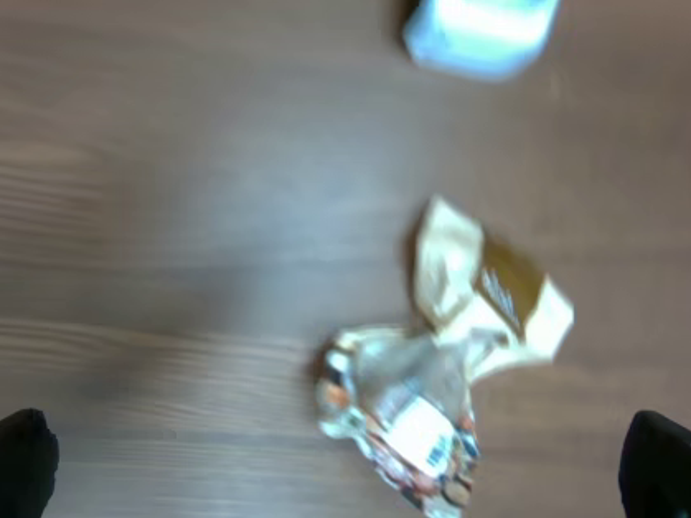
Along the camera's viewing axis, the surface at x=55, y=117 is 0.36 meters out.
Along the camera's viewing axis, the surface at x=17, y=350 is 0.36 meters out.
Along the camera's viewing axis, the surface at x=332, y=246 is 0.42 meters out.
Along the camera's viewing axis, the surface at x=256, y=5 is 0.40 meters out.
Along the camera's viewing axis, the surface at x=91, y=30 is 0.37 meters out.
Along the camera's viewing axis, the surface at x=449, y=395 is 0.41 meters out.
